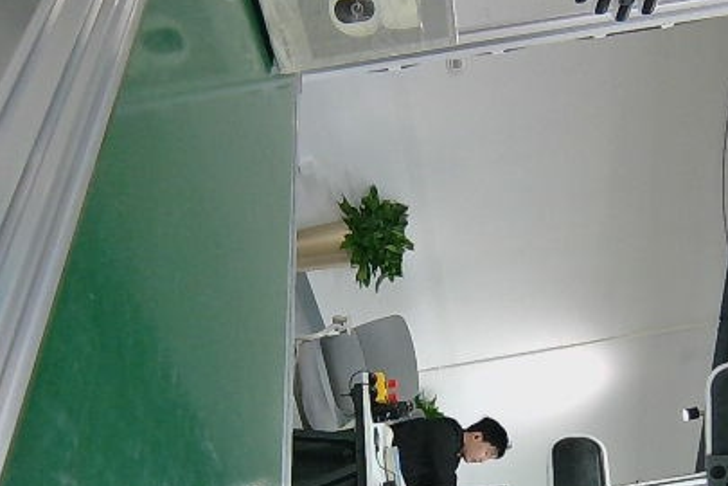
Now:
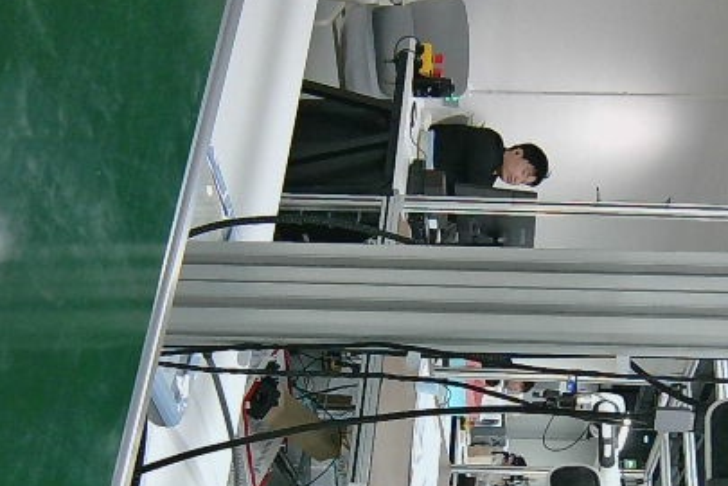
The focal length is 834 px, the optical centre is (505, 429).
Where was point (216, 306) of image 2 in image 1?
out of view
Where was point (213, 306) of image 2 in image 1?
out of view
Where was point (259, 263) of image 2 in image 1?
out of view
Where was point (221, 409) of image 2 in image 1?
out of view
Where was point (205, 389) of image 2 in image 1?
out of view
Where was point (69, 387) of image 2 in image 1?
out of view
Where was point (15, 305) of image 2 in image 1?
out of view
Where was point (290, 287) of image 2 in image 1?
out of view
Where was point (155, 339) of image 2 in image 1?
out of view
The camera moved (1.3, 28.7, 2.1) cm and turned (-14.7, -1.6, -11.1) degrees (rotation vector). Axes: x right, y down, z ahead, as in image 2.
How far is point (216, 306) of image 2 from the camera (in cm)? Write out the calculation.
In image 1: out of view, so can't triangulate
Estimated depth ≈ 50.9 cm
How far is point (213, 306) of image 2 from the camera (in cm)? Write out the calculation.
In image 1: out of view, so can't triangulate
Estimated depth ≈ 50.8 cm
